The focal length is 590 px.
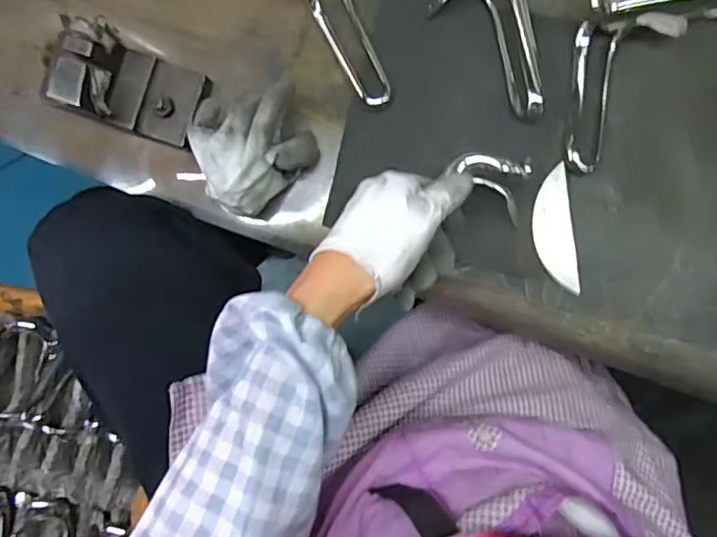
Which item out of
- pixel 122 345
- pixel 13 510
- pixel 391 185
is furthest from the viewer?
pixel 13 510

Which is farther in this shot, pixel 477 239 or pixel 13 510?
pixel 13 510

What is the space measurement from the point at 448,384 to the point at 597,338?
13.5 centimetres

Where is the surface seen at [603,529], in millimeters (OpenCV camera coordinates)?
(159, 170, 385)

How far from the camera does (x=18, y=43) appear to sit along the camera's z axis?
19.97 inches

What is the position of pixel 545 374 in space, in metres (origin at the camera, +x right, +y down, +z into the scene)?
(0.174, 0.099, 0.553)

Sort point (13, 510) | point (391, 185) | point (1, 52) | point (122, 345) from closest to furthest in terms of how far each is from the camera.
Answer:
1. point (391, 185)
2. point (122, 345)
3. point (1, 52)
4. point (13, 510)

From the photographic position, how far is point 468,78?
468 mm

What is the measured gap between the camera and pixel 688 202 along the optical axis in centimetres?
46.6

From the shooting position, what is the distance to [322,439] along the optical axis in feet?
1.15

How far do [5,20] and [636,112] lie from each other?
0.53m

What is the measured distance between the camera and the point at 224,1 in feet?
1.66

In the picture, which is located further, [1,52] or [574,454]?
[1,52]

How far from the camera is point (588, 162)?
465 millimetres

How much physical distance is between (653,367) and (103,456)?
20.99 inches

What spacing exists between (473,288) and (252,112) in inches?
8.67

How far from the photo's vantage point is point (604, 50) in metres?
0.47

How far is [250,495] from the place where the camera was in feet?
1.08

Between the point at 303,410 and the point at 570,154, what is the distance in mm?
288

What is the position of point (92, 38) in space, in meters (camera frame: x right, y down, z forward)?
(-0.196, -0.169, 0.435)

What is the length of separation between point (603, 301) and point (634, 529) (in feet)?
0.55

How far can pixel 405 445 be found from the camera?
454 mm

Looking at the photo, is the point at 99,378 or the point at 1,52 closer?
the point at 99,378
